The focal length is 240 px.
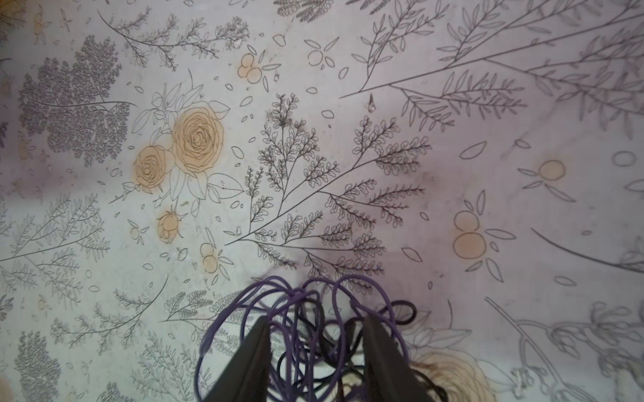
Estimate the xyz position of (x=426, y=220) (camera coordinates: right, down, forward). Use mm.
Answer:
(48, 8, 115)

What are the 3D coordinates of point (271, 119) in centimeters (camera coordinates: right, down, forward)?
(-2.9, -4.3, 13.5)

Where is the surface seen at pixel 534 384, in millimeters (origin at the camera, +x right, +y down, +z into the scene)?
(87, 70, 105)

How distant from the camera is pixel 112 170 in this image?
0.17 m

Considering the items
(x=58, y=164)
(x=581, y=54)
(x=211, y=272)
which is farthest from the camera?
(x=58, y=164)

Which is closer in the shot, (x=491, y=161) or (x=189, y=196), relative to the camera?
(x=491, y=161)

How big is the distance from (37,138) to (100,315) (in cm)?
14.7

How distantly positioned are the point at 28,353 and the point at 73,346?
5.7 centimetres

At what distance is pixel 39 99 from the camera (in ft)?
0.63

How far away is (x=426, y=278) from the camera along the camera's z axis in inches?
4.54

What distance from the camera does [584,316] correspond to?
0.328ft

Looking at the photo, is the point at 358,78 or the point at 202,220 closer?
the point at 358,78

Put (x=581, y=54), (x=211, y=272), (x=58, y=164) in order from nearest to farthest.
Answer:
(x=581, y=54)
(x=211, y=272)
(x=58, y=164)

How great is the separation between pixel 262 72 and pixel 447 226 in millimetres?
122

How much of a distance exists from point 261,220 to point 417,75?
106 millimetres

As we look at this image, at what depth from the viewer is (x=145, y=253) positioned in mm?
162

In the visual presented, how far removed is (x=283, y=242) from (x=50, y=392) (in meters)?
0.23

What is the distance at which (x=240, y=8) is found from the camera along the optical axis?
13.8cm

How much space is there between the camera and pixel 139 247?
0.537 feet

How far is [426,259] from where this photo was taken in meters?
0.12

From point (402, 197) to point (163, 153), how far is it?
150 millimetres

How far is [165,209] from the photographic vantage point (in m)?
0.16
